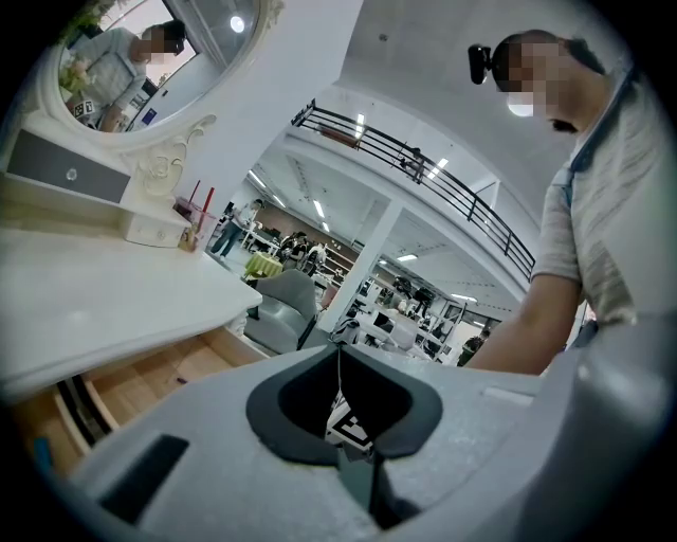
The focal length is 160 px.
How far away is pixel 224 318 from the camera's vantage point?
29.4cm

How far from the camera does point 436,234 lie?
2.693 metres

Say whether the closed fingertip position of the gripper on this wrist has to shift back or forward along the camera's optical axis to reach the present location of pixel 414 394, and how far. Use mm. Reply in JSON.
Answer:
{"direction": "back", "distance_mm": 62}

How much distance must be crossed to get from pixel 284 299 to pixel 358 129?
361.6 centimetres

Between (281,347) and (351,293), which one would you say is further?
(351,293)

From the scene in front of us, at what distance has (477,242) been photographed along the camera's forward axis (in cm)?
242.3

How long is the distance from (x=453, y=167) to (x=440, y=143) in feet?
2.255

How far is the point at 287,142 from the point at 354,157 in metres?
1.352

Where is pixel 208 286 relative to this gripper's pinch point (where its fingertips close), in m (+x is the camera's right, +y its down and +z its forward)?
(-0.344, -0.007, 0.234)

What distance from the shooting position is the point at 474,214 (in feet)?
8.656

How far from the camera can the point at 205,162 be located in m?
0.402

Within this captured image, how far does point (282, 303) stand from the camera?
1184mm

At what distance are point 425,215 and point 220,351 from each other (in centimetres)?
299.7

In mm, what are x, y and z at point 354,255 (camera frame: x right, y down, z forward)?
(483, -407, 4984)

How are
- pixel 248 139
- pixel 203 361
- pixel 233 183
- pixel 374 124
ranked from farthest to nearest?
pixel 374 124 > pixel 233 183 > pixel 248 139 > pixel 203 361

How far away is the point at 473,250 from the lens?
2465mm

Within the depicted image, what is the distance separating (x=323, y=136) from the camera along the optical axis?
8.448 feet

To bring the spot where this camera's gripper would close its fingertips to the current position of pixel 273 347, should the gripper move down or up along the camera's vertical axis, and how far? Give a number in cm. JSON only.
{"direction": "down", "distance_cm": 37.4}

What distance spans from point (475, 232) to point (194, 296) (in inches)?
141.43

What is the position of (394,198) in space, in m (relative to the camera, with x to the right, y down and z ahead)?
(0.914, -1.177, 2.479)

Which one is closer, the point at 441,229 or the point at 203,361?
the point at 203,361

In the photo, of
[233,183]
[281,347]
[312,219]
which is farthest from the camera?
[312,219]

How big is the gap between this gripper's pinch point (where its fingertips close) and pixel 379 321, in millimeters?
3079

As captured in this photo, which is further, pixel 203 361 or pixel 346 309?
pixel 346 309

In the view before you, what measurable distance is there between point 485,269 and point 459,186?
1780mm

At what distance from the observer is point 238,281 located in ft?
1.582

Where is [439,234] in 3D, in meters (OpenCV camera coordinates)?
(1.802, -0.615, 2.579)
